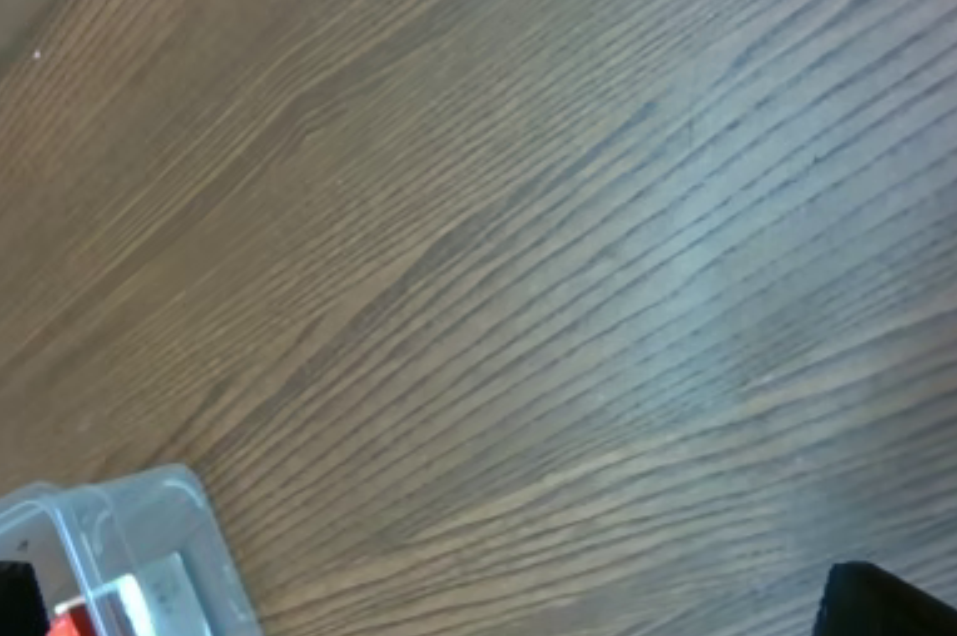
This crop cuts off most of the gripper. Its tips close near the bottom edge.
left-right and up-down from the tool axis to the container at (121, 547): 14.9 centimetres left, then 20.3 centimetres down
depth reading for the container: 40.2 centimetres
